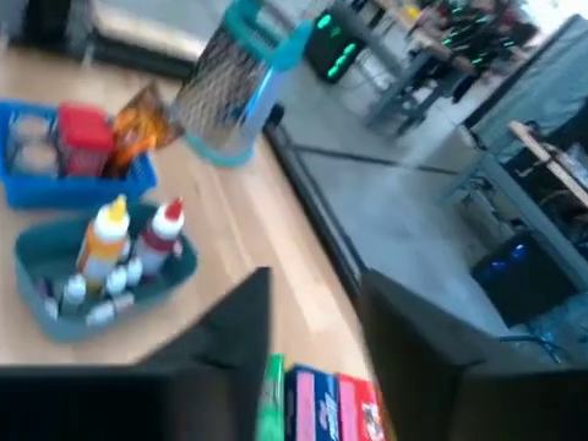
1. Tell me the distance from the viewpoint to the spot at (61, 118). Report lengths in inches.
15.9 inches
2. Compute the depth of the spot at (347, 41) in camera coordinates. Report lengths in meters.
3.450 meters
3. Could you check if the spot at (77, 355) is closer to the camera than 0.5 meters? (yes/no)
yes
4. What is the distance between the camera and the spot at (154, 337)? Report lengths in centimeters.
40.2 centimeters
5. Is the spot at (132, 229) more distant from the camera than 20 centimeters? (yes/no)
yes
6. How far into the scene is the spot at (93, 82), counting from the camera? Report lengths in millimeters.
594 millimeters
